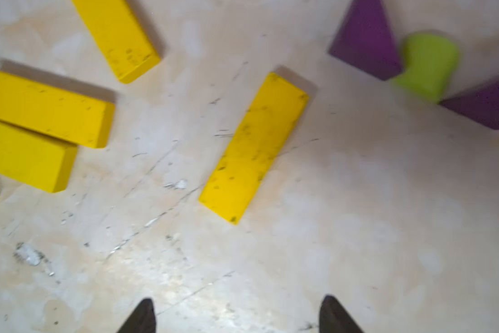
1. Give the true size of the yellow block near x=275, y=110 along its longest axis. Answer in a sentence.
From one end to the other, the yellow block near x=275, y=110 is roughly 9.0 cm.
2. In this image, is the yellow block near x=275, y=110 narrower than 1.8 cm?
No
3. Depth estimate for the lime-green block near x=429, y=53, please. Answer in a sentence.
Seen from the camera, the lime-green block near x=429, y=53 lies at a depth of 18.6 cm.
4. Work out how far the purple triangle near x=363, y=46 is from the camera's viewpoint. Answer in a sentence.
The depth of the purple triangle near x=363, y=46 is 17.8 cm.
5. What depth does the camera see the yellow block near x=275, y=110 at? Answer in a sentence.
The estimated depth of the yellow block near x=275, y=110 from the camera is 19.5 cm.
